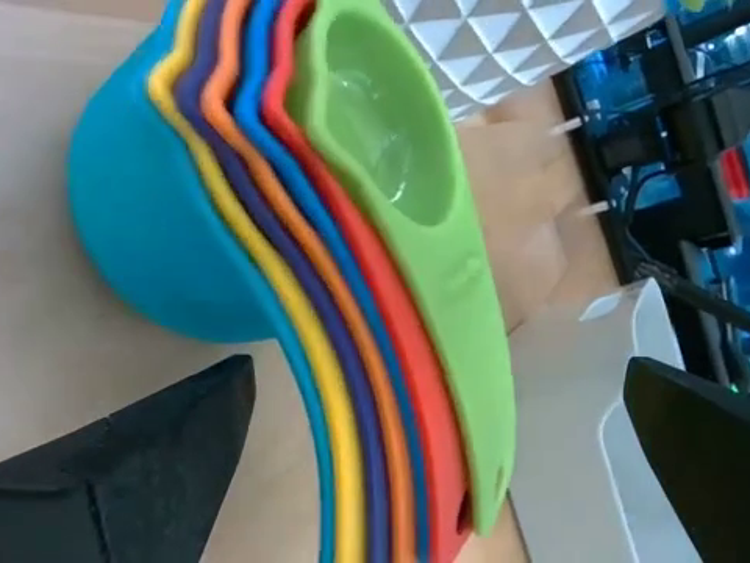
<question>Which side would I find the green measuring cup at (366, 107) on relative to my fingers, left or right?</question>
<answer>In this image, the green measuring cup at (366, 107) sits on the gripper's left.</answer>
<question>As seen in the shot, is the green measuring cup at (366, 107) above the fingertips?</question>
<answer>Yes.</answer>
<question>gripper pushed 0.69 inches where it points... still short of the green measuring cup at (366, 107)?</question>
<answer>Yes.</answer>
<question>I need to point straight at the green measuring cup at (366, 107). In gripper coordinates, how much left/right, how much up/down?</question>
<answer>In the gripper frame, pointing the fingers straight at the green measuring cup at (366, 107) calls for a shift of 0.6 inches left and 2.1 inches up.</answer>
